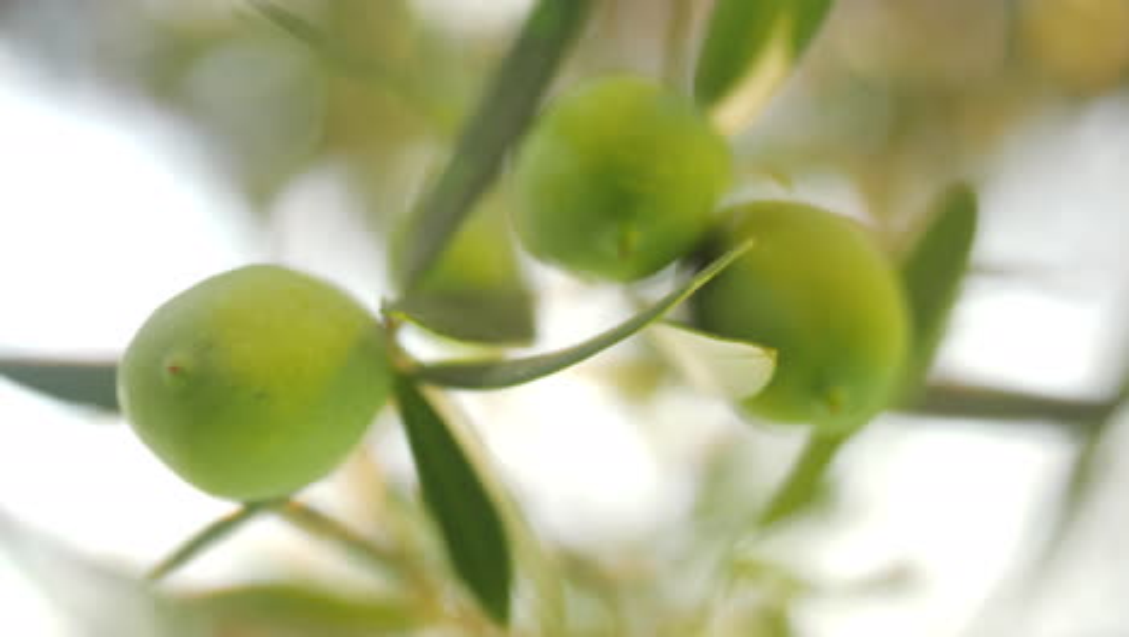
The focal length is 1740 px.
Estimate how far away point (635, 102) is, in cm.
13.3
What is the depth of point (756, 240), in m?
0.132
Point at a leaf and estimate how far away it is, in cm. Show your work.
Pixel: (565, 355)
Edges: (428, 382), (751, 244)
Size in pixels = √((751 − 428)² + (382 − 244)²) = 351 px
Actual size ≈ 2.5 cm
Distance from the camera = focal length × actual size / size in pixels = 1740 × 2.5 / 351 = 12.4 cm
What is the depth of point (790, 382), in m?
0.128
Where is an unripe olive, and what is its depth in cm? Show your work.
Pixel: (254, 382)
Edges: (124, 406), (387, 355)
Size in pixels = √((387 − 124)² + (406 − 355)²) = 268 px
Actual size ≈ 1.9 cm
Distance from the camera = focal length × actual size / size in pixels = 1740 × 1.9 / 268 = 12.3 cm
